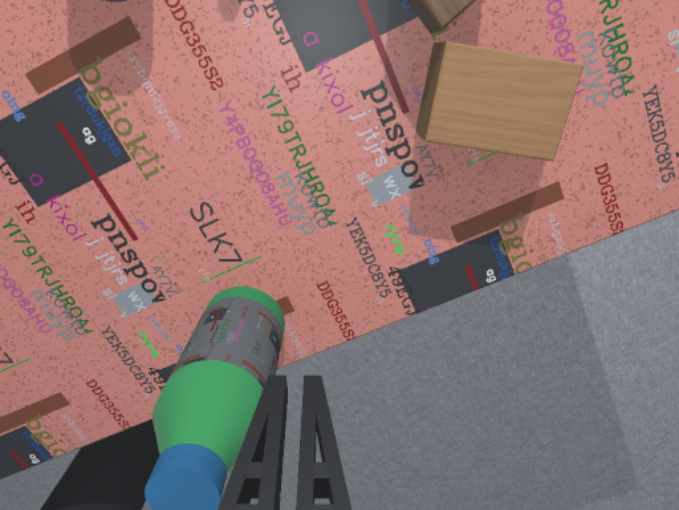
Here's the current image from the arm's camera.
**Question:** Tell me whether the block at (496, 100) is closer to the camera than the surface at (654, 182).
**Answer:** Yes.

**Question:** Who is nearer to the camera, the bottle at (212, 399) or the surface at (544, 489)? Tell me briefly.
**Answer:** Pretty sure it's the bottle at (212, 399).

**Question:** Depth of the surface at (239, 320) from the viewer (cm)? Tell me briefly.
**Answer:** 27.4 centimeters, roughly.

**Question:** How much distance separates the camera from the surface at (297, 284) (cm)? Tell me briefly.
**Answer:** 31.3 centimeters from the camera.

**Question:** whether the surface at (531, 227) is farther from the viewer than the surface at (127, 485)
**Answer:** No.

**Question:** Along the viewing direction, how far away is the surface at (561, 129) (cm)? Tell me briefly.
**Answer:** It's 24.1 centimeters away.

